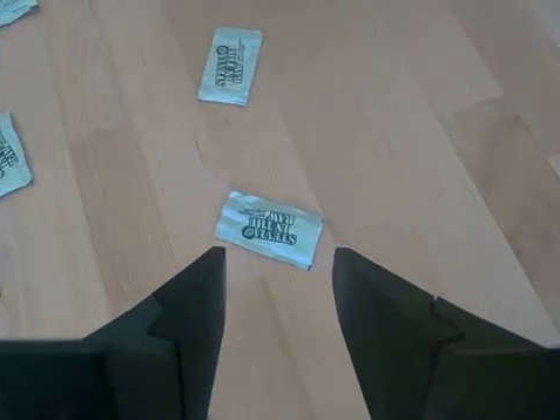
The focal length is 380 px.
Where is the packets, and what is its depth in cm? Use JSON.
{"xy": [270, 229], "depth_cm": 23.4}
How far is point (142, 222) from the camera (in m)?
0.240
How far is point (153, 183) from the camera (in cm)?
24.7
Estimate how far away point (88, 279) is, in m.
0.231
